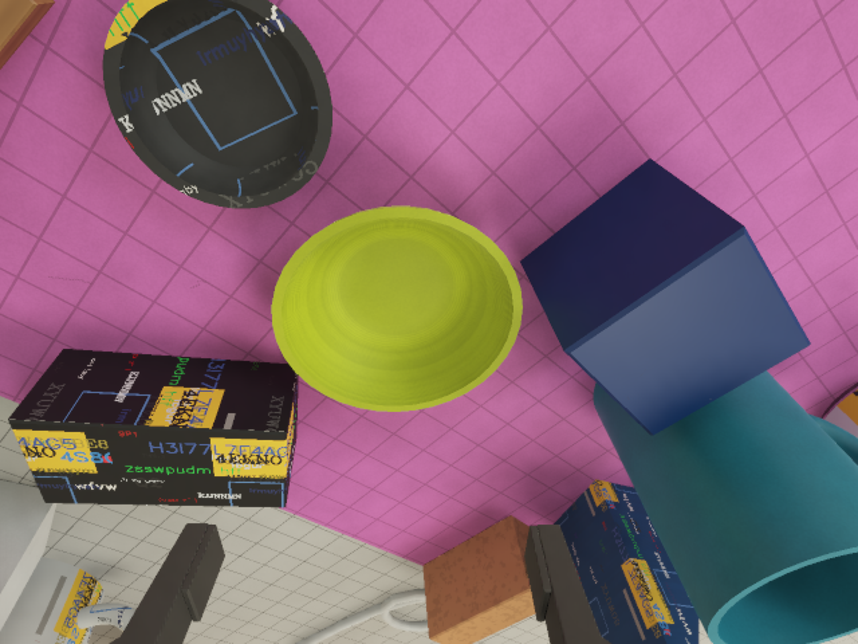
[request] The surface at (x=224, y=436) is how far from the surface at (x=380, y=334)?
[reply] approximately 6 centimetres
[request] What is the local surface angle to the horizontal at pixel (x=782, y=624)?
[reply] approximately 90°
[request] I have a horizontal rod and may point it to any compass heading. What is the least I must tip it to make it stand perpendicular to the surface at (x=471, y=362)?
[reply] approximately 25°
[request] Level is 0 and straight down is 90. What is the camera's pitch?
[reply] approximately 54°
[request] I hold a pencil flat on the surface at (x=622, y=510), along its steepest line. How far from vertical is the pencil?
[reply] approximately 0°
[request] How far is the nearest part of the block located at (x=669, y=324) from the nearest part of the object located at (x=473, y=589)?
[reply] approximately 12 centimetres
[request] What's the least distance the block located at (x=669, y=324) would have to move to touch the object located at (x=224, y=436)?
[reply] approximately 9 centimetres
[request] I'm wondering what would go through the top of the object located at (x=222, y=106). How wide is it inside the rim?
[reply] approximately 5 centimetres
